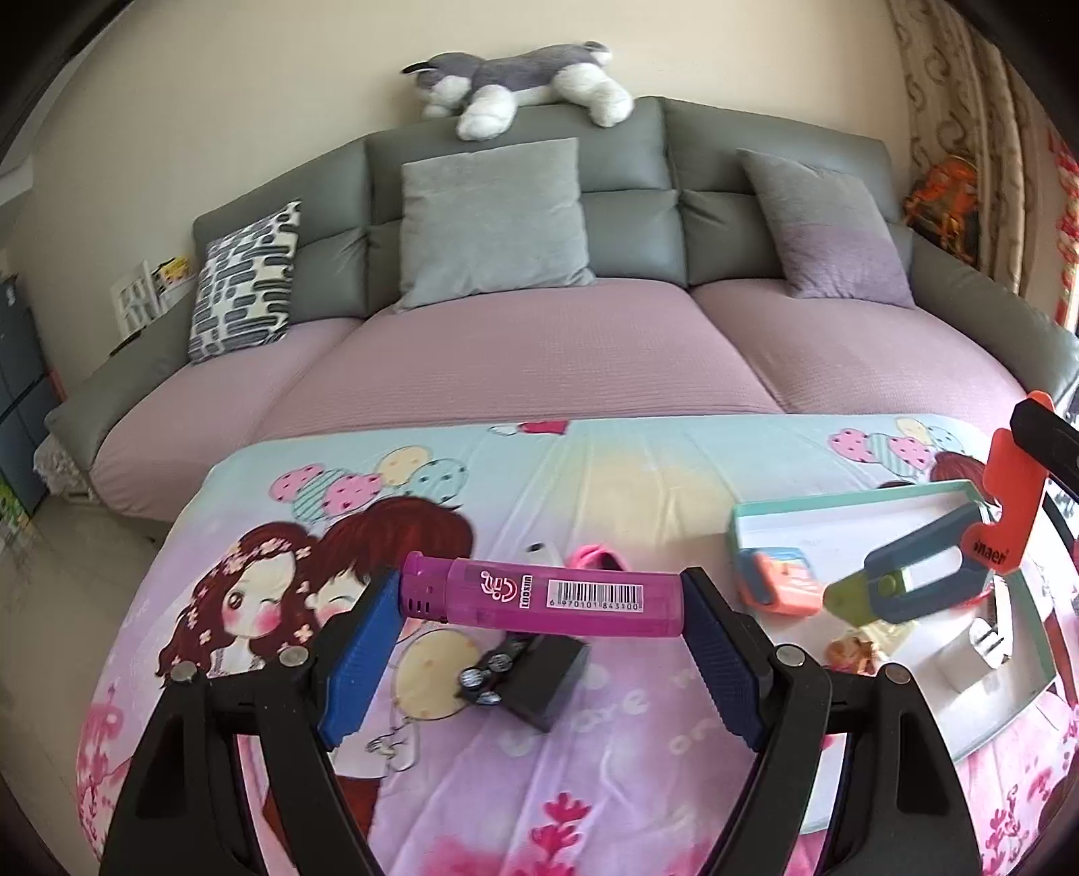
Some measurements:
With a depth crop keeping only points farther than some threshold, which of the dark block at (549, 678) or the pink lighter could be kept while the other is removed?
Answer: the dark block
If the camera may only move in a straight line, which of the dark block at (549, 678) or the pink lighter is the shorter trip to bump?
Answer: the pink lighter
